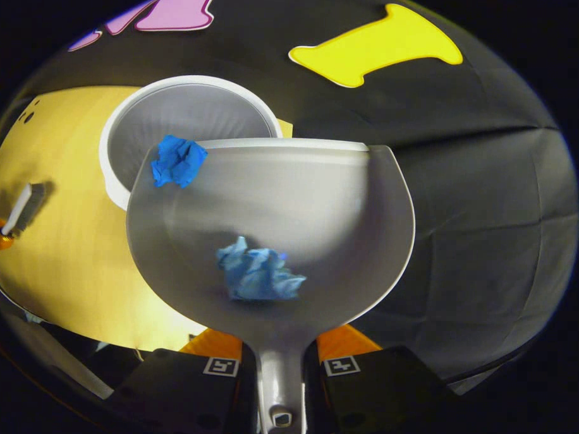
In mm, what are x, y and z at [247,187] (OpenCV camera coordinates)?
(-32, -25, 151)

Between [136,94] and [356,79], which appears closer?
[136,94]

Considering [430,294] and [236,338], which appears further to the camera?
[430,294]

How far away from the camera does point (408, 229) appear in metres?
0.12

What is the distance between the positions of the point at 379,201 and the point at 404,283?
55.7 cm

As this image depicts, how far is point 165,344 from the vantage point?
26.3cm

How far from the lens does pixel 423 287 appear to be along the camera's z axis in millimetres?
502

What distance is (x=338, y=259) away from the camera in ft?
0.48

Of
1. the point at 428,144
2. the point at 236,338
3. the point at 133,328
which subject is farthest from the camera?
the point at 428,144

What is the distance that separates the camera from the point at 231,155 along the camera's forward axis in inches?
5.95

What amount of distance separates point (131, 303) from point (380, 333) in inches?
30.91

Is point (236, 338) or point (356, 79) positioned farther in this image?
point (356, 79)

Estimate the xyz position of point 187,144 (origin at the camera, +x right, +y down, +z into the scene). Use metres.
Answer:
(-0.075, -0.062, 0.129)

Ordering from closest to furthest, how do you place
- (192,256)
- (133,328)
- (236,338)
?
(236,338), (192,256), (133,328)

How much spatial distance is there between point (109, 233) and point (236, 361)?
1.072ft

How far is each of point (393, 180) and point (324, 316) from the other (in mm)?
126

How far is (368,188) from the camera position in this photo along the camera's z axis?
0.16m

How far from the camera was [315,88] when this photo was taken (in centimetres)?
34.0

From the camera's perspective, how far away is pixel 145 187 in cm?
12.2

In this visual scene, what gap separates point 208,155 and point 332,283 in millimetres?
149

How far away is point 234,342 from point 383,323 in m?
0.72

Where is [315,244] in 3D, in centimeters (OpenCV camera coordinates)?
(1.9, 2.4, 14.9)

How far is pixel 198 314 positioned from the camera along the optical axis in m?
0.09
